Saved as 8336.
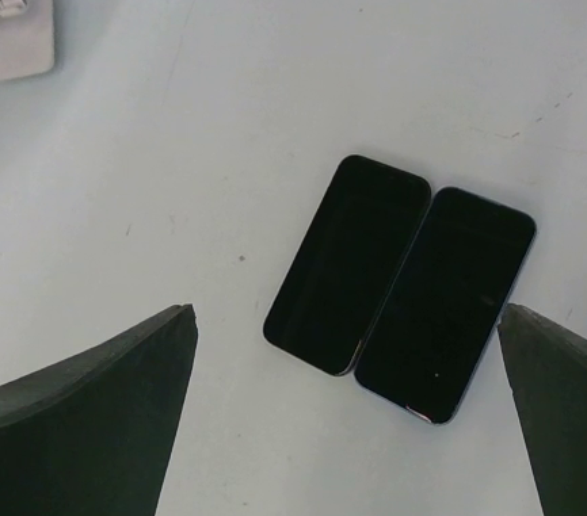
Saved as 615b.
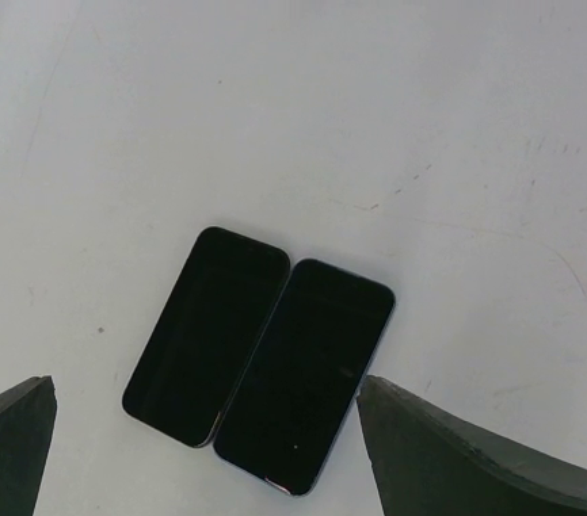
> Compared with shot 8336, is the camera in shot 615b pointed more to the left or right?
right
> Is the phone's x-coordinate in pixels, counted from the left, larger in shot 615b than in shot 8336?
no
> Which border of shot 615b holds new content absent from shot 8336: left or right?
right
